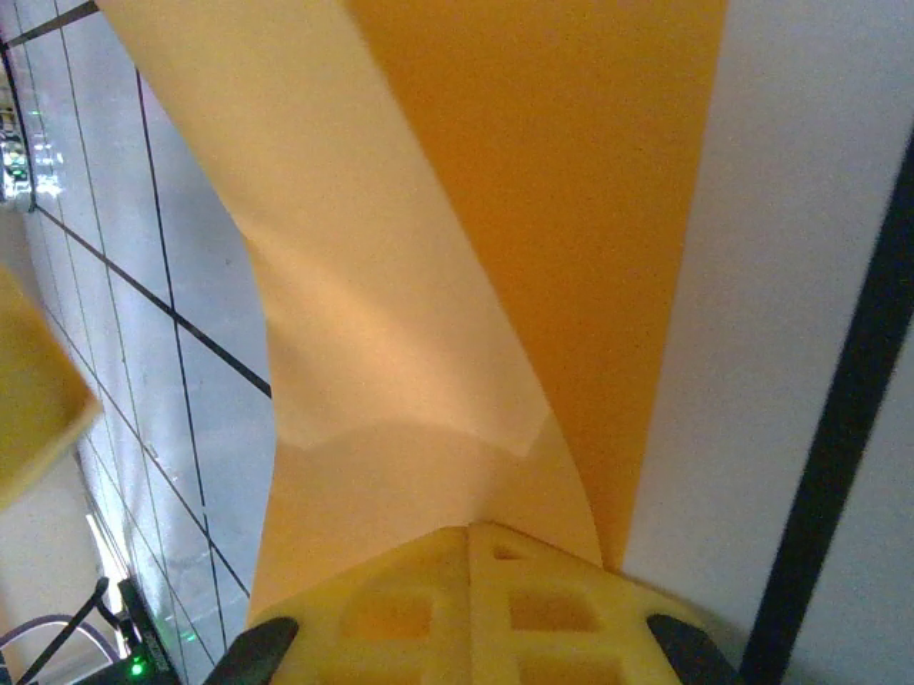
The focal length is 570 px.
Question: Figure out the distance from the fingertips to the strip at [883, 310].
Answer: 2.7 inches

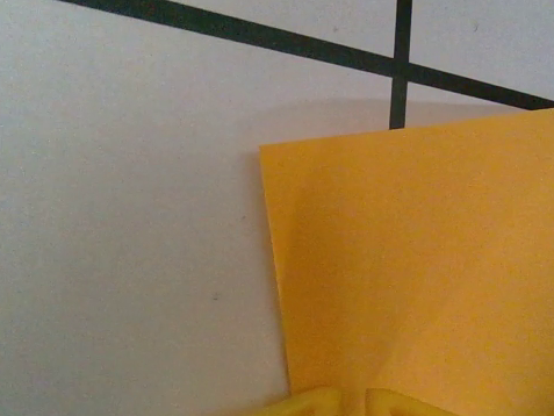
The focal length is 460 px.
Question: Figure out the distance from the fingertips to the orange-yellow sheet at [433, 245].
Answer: 1.5 inches

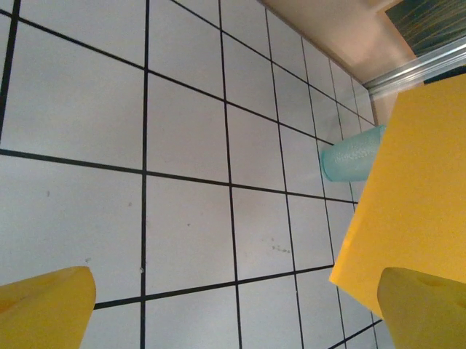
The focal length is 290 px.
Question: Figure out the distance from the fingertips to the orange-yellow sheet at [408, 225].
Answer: 6.5 inches

